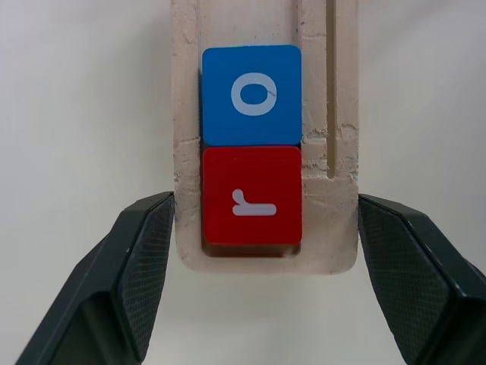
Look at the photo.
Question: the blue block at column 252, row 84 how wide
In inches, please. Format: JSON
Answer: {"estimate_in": 1.2}

